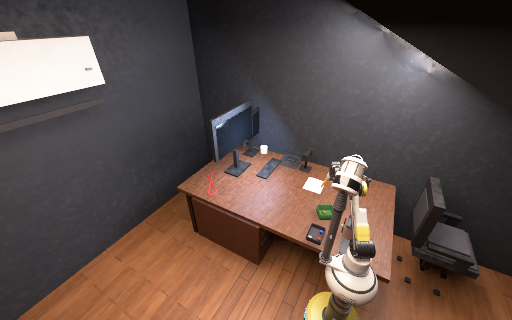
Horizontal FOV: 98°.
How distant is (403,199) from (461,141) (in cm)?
86.0

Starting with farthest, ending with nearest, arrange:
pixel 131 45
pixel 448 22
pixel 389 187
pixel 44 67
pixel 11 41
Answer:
pixel 389 187 > pixel 131 45 > pixel 448 22 > pixel 44 67 > pixel 11 41

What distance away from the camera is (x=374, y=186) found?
2.55m

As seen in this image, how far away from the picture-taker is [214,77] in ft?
10.35

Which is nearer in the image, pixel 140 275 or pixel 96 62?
pixel 96 62

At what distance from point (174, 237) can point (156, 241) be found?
220 millimetres

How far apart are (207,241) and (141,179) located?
3.885 ft

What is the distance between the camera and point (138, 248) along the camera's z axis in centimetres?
276.0

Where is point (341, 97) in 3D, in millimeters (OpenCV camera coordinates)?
(936, -684, 2441)

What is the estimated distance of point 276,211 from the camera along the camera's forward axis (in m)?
2.23

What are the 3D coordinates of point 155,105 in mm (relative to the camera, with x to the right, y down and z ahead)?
(-1268, -688, 2813)

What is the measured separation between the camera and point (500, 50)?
5.610ft

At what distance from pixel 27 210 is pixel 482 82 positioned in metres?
4.04

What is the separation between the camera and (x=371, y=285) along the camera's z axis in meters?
1.42

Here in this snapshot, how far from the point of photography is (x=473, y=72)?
1.84m

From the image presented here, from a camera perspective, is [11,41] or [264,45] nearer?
[11,41]

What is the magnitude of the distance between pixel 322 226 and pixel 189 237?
1.74m

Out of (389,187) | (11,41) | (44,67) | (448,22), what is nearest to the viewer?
(11,41)

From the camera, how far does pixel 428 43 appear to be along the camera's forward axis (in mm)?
1891

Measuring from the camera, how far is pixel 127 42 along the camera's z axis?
2.32m

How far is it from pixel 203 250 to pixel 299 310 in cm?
125.8

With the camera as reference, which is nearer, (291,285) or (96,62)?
(96,62)

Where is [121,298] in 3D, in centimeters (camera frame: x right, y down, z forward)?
(-137.0, 141.1, 227.0)
